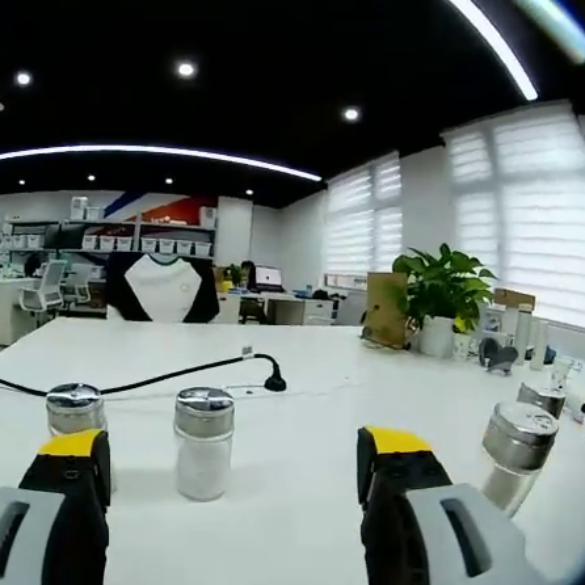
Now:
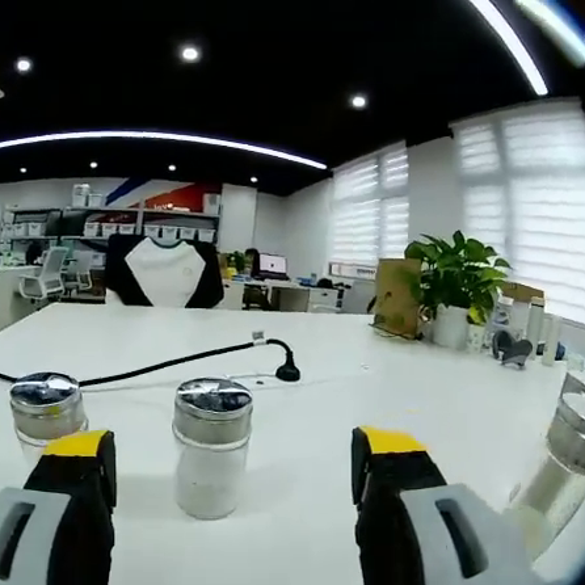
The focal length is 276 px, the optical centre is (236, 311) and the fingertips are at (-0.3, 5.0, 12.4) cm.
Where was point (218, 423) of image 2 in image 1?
[209, 420]
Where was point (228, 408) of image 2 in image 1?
[215, 408]
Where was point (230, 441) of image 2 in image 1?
[218, 434]
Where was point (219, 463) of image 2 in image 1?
[210, 452]
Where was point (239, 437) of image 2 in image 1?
[224, 430]
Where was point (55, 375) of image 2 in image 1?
[82, 385]
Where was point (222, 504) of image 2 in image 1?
[212, 488]
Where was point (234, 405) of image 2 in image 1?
[219, 407]
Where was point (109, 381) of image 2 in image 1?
[117, 391]
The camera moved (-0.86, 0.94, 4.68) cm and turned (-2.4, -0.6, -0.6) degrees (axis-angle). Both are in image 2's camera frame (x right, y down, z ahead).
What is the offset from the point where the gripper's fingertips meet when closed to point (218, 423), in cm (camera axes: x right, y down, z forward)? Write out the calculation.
Match in image 1: (209, 420)
Lens distortion: too large to triangulate
Depth ≈ 13.2 cm
Right of the camera ≈ -0.9 cm
Down from the camera ≈ 5.7 cm
From the fingertips = (right, down, depth) - fingertips = (-0.9, 5.7, 13.2) - (-0.3, 5.0, 12.4) = (-0.6, 0.7, 0.8) cm
Would closing now pinch that exact spot? maybe
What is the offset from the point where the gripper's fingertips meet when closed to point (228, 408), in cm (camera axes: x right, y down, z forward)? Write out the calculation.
Match in image 1: (215, 408)
Lens distortion: too large to triangulate
Depth ≈ 13.6 cm
Right of the camera ≈ -0.4 cm
Down from the camera ≈ 5.0 cm
From the fingertips = (right, down, depth) - fingertips = (-0.4, 5.0, 13.6) - (-0.3, 5.0, 12.4) = (-0.1, 0.0, 1.2) cm
Would closing now pinch that exact spot? maybe
